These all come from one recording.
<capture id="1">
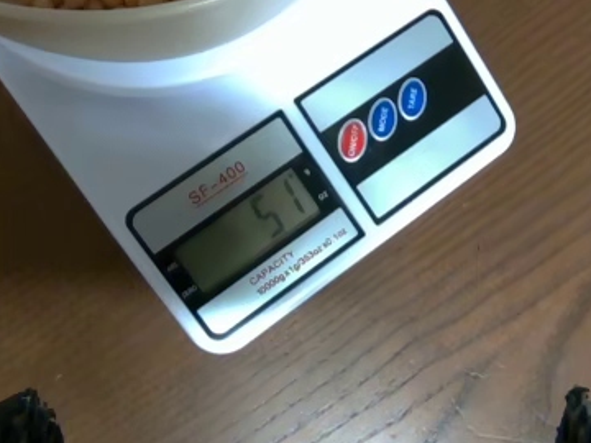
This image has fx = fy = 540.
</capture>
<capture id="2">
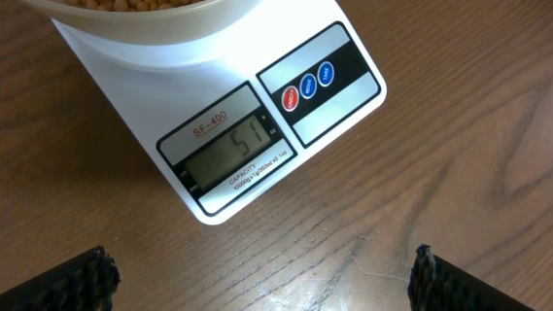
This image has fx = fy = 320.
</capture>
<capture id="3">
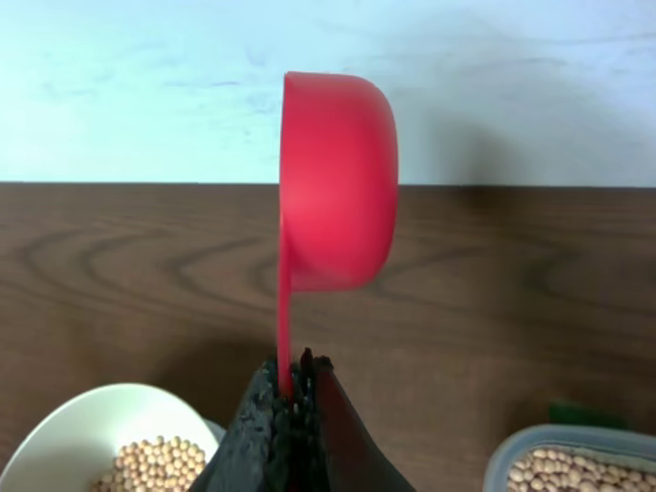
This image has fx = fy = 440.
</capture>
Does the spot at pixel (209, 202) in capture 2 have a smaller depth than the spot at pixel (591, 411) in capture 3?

Yes.

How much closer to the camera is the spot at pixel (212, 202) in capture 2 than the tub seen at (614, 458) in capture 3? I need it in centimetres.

8.2 cm.

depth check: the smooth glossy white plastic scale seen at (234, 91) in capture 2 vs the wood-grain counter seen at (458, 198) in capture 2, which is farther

The wood-grain counter.

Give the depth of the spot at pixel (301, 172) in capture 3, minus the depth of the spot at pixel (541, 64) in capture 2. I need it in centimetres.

-16.1 cm.

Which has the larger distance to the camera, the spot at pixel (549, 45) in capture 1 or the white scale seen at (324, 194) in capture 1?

The spot at pixel (549, 45) in capture 1.

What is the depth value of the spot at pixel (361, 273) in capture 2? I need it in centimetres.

21.6 cm.

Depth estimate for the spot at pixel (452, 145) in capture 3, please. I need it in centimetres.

38.8 cm.

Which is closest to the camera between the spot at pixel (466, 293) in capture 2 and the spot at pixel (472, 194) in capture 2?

The spot at pixel (466, 293) in capture 2.

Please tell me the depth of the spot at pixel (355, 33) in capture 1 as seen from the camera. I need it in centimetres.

20.3 cm.

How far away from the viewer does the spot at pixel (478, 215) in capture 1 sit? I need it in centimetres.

22.2 cm.

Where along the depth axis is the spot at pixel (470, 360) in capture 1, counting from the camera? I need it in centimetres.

21.3 cm.

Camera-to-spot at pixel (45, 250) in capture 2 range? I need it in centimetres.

18.1 cm.

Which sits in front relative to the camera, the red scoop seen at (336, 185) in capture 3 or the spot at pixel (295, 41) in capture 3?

The red scoop seen at (336, 185) in capture 3.

